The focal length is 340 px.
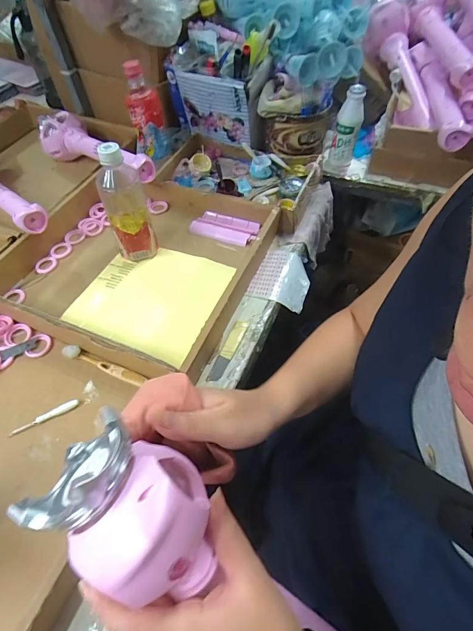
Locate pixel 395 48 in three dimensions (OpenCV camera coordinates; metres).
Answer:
(0.333, -0.560, 0.713)

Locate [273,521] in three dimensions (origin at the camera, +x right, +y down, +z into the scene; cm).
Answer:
(4.7, 26.1, 44.0)

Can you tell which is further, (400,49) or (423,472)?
(400,49)

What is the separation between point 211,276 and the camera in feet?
1.867

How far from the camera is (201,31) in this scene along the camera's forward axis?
0.670 metres

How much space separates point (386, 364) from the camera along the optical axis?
0.921 feet

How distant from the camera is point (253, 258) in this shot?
52.7 centimetres

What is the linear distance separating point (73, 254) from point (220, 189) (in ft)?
0.985

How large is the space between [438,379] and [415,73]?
76.6 cm

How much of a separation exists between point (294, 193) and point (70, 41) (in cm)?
53.8

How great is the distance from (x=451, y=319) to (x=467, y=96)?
61.3 centimetres

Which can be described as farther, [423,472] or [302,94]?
[302,94]

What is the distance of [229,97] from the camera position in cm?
64.5

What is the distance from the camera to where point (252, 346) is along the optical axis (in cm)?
49.7

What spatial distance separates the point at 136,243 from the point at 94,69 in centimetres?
44.0

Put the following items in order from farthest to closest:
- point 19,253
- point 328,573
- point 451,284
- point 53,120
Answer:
point 53,120 > point 19,253 > point 328,573 > point 451,284

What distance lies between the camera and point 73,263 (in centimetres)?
59.9

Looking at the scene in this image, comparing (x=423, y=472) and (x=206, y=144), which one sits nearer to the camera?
(x=423, y=472)

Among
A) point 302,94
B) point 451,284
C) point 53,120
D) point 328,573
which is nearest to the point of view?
point 451,284

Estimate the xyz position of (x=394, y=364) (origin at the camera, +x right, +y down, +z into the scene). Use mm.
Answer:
(126, 39, 274)

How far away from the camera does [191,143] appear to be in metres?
0.747

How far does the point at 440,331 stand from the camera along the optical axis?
0.244 meters

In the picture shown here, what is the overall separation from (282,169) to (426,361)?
0.583m
